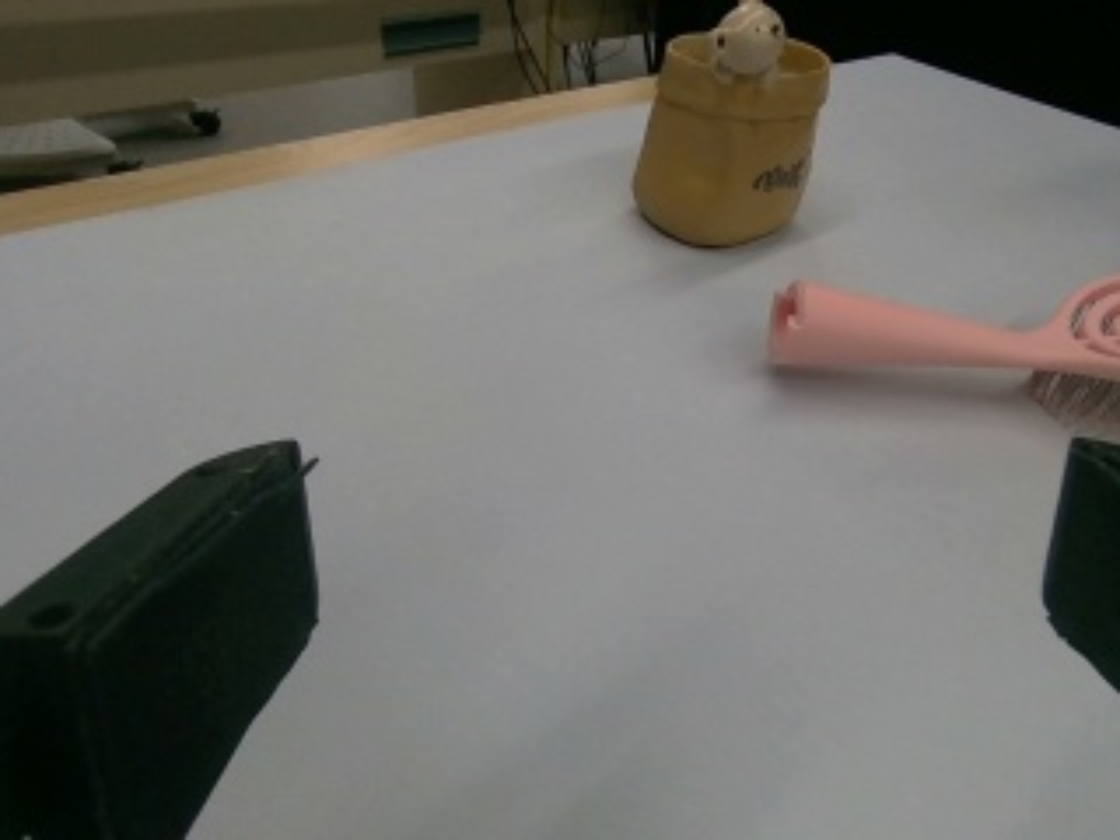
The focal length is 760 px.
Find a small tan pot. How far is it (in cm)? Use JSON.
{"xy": [733, 141], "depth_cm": 32.4}
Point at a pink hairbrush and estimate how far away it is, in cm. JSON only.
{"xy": [1083, 334], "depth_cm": 27.5}
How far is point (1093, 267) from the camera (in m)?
0.37
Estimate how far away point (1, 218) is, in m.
0.37
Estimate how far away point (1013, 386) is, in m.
0.29
